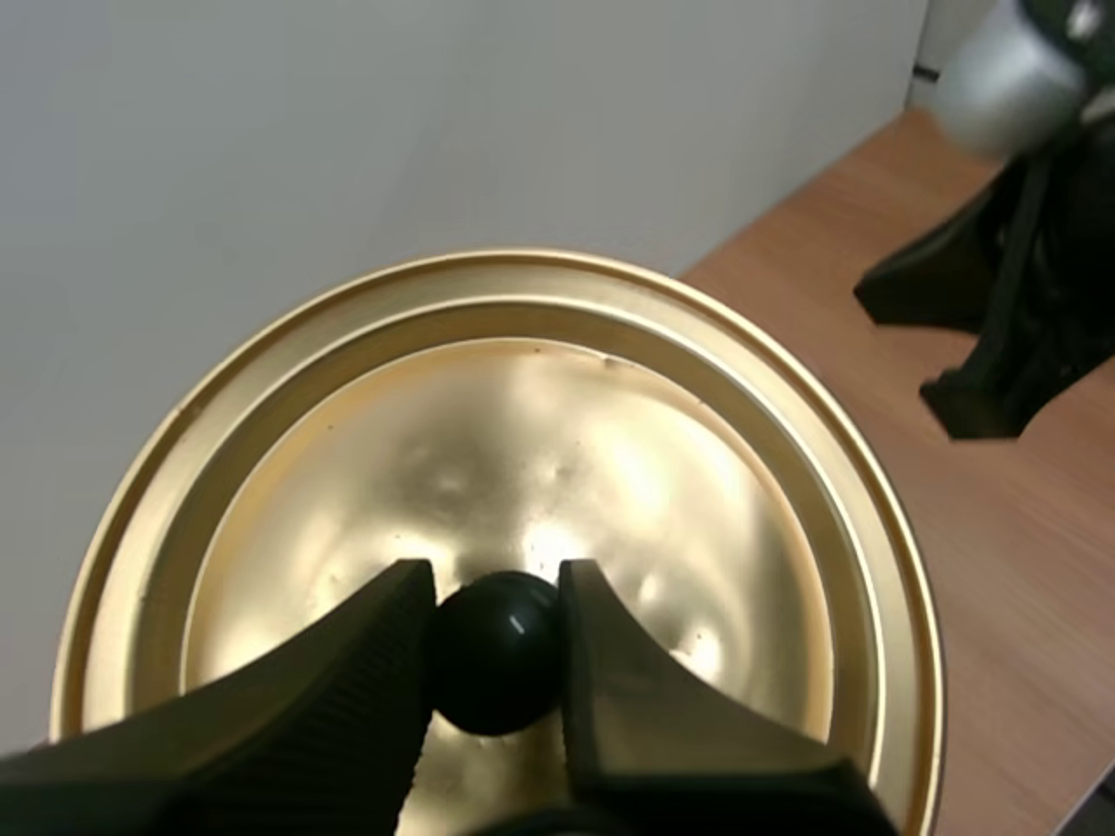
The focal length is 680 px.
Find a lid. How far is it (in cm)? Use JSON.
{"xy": [478, 413], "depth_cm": 15.6}
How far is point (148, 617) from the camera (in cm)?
13.6
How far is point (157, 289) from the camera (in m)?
0.329
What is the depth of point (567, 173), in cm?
46.0
